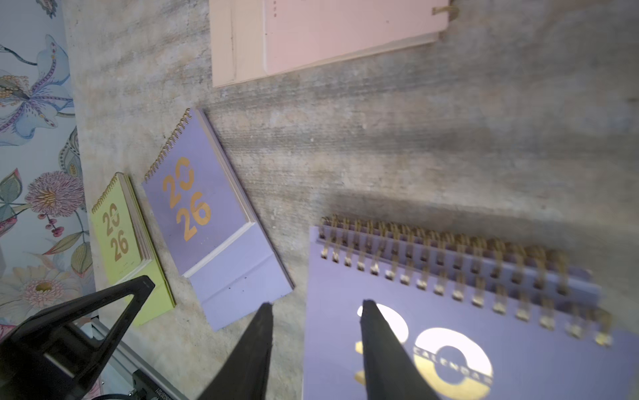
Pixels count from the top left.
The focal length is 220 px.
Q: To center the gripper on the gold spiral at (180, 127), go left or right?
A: left
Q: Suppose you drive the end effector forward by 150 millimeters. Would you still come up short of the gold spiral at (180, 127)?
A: Yes
